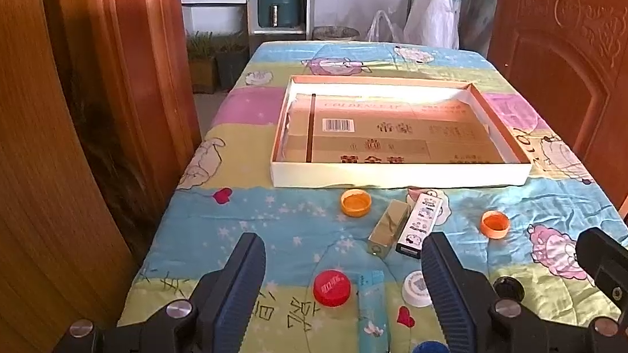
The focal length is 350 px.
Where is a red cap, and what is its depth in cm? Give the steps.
Position in the image: (331, 288)
Edges: (312, 288), (351, 288)
Span in the image = 351 − 312 = 39 px
Real span ≈ 3.1 cm
Distance = focal length × real span ÷ span in the image = 350 × 3.1 ÷ 39 = 27.8 cm
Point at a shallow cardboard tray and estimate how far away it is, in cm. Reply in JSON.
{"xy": [400, 174], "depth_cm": 36.9}
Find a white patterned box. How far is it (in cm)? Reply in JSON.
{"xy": [423, 223], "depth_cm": 32.6}
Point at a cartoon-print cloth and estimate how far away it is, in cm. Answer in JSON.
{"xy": [292, 224], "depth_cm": 32.9}
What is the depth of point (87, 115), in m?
0.26
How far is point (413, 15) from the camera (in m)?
1.73
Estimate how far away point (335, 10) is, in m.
2.17
